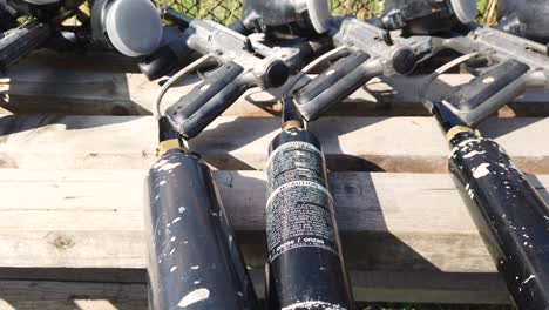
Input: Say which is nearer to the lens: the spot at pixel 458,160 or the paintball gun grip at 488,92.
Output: The spot at pixel 458,160 is closer to the camera.
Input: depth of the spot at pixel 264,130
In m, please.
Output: Depth: 1.108 m.
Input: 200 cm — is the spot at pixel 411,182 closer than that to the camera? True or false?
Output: True.
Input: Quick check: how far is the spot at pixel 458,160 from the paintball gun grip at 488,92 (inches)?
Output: About 7.1 in apart.
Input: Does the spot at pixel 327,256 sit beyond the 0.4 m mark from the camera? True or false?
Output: True.
